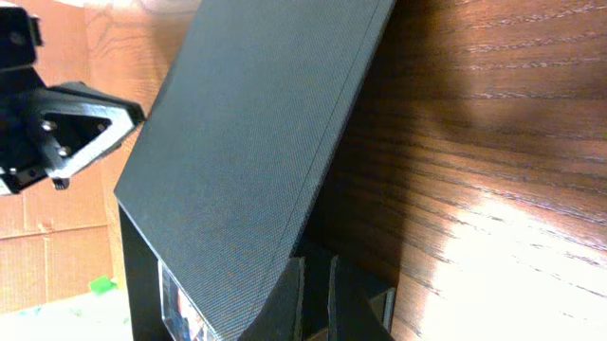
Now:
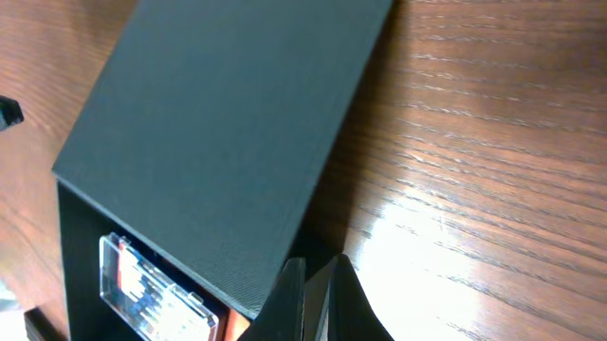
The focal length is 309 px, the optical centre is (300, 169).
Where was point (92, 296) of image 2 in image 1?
[153, 317]
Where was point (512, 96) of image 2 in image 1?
[591, 54]
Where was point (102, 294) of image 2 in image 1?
[164, 318]
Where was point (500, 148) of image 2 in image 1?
[581, 138]
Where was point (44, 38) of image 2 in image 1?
[140, 91]
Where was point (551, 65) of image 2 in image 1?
out of view
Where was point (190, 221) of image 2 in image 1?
[191, 245]
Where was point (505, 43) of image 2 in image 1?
out of view
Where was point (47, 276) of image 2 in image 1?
hidden
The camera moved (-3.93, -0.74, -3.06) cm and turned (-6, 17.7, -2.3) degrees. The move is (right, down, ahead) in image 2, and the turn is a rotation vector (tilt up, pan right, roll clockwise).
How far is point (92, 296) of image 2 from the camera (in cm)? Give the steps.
Match in image 1: (153, 317)
Lens distortion: small
Without the rotation = (153, 317) rotated by (6, -17.7, 2.3) degrees = (16, 299)
Shift in x = 16 - 92 = -76 px
Pixels from centre = 16 - 300 = -284 px
Depth = (focal length × move right - pixels from centre × move ahead) / shift = (309 × (-3.93) - (-284) × (-3.06)) / (-76) = (-1214.37 - 869.04) / (-76) = -2083.41 / (-76) = 27.4 cm
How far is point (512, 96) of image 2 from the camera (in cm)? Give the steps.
Match in image 1: (591, 54)
Lens distortion: small
Without the rotation = (591, 54) rotated by (6, -17.7, 2.3) degrees = (459, 51)
Shift in x = 459 - 512 = -53 px
Pixels from centre = 459 - 300 = 159 px
Depth = (focal length × move right - pixels from centre × move ahead) / shift = (309 × (-3.93) - 159 × (-3.06)) / (-53) = (-1214.37 - (-486.54)) / (-53) = -727.83 / (-53) = 13.7 cm
